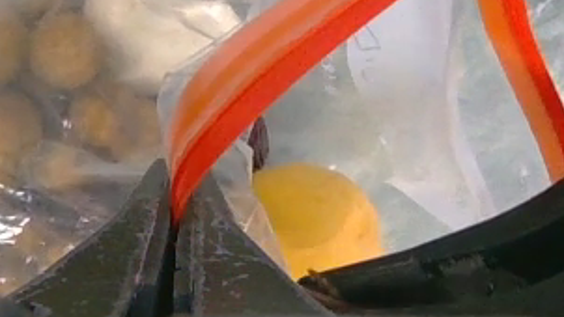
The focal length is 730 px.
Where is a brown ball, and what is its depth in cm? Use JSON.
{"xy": [56, 55], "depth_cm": 23.3}
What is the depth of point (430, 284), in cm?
19.1
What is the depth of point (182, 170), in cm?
12.5
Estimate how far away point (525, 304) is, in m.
0.15
